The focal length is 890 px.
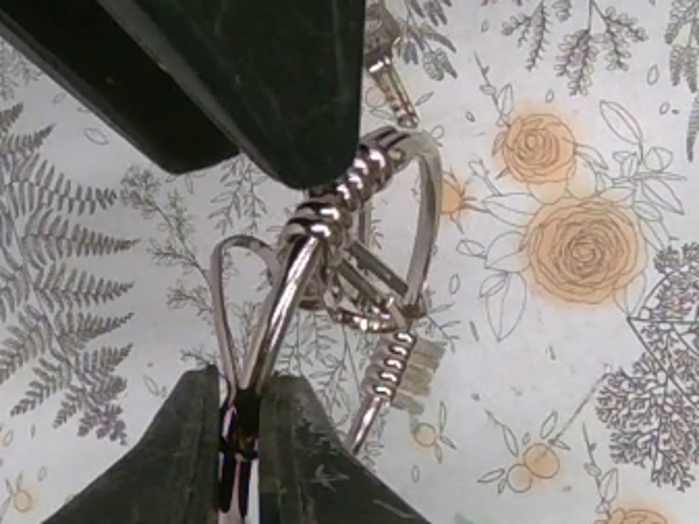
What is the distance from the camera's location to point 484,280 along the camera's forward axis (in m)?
0.338

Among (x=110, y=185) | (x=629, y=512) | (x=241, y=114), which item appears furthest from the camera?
(x=110, y=185)

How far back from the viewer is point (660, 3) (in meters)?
0.342

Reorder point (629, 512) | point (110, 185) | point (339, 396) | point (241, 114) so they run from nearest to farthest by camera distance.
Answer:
1. point (241, 114)
2. point (629, 512)
3. point (339, 396)
4. point (110, 185)

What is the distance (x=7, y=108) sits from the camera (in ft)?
1.265

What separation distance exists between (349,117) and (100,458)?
0.898 feet

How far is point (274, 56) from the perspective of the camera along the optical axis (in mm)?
108

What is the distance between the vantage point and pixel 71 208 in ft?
1.223

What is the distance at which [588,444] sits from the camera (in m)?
0.323

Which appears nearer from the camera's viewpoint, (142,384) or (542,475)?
(542,475)

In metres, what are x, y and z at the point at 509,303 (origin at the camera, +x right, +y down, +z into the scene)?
(0.058, 0.015, 0.335)

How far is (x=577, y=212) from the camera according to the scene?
33.6 cm

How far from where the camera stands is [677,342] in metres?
0.323

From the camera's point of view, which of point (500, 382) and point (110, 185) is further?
point (110, 185)

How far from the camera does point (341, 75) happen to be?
0.385 ft

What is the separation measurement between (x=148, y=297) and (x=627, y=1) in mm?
217

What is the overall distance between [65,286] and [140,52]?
10.00 inches

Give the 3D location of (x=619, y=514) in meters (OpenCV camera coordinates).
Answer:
(0.093, 0.088, 0.318)

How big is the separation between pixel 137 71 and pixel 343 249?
42mm

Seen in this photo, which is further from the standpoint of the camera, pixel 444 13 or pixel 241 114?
pixel 444 13

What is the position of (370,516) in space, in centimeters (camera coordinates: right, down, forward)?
(0.2, 2.4, 8.5)

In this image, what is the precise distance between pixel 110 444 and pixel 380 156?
252 millimetres

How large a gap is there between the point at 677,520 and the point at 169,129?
0.821 feet
